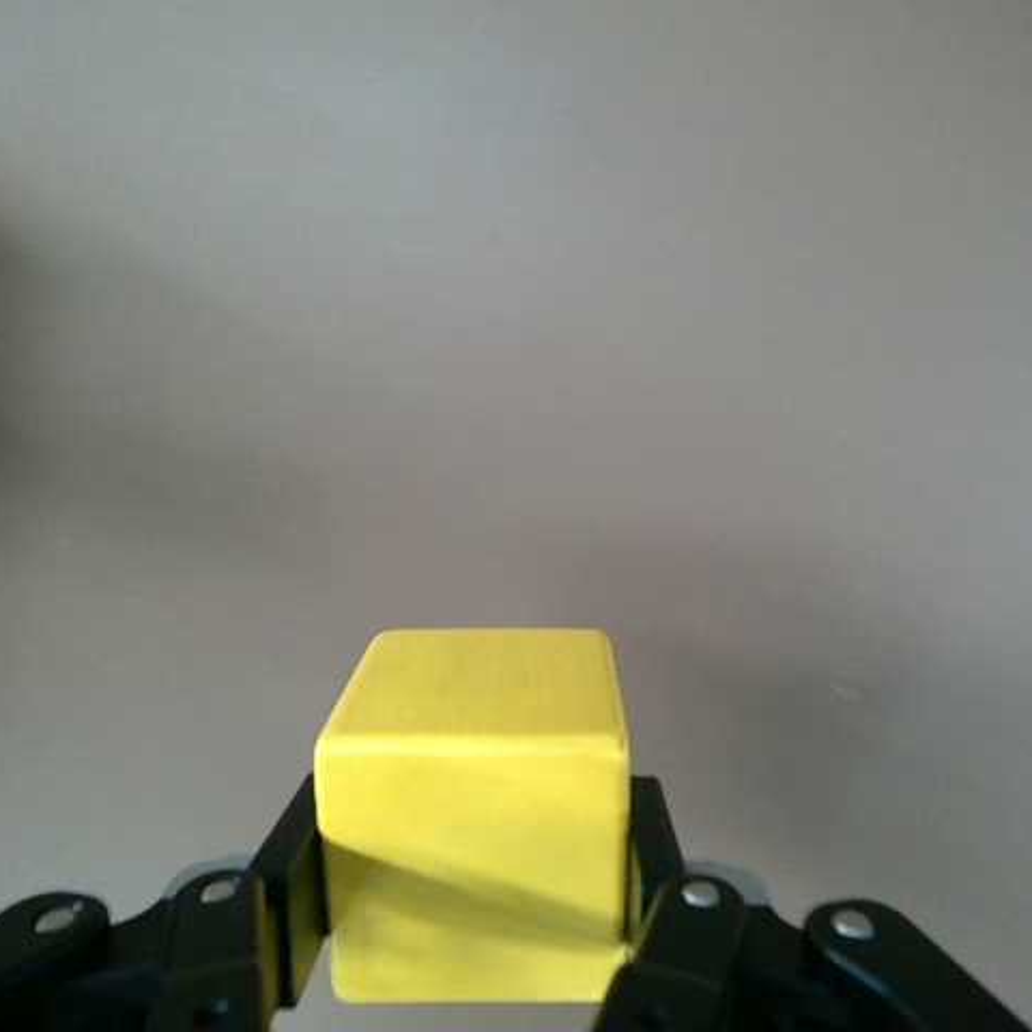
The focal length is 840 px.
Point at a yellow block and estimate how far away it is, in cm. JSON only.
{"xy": [474, 747], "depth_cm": 13.0}
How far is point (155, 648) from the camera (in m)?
0.418
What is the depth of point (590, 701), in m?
0.143
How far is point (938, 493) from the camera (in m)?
0.359
